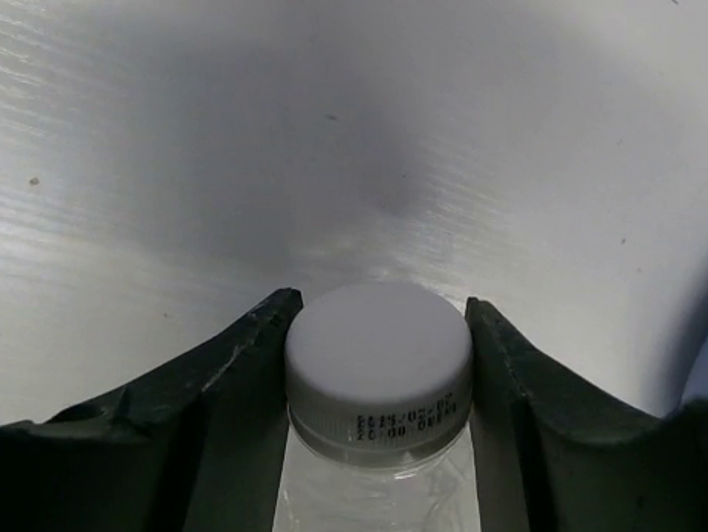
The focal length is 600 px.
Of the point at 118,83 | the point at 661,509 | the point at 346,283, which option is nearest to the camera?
the point at 661,509

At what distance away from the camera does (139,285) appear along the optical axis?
0.149 meters

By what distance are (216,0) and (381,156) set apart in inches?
1.98

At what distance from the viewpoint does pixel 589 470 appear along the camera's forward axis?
5.0 centimetres

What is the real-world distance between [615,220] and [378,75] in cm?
8.9

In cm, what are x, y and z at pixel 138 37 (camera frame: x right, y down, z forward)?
(-4.2, -4.5, 11.9)

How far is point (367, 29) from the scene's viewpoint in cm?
12.8

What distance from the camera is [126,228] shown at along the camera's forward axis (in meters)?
0.141

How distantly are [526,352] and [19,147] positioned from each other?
4.23 inches

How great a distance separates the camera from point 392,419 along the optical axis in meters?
0.108

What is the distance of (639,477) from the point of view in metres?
0.044

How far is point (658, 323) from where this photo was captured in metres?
0.205

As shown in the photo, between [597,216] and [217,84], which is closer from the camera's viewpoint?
[217,84]

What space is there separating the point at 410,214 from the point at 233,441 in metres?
0.078

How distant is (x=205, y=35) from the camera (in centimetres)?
12.2

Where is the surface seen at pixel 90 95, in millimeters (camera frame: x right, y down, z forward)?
(-53, -34, 123)

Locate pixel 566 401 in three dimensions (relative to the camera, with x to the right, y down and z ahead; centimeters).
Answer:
(2.9, 1.8, 8.0)

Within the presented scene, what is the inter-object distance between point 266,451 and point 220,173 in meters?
0.061

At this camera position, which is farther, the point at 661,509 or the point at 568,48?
the point at 568,48

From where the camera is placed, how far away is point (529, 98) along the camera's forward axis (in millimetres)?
146

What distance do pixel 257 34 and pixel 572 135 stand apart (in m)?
0.085

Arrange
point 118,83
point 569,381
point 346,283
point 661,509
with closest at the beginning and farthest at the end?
point 661,509 → point 569,381 → point 118,83 → point 346,283
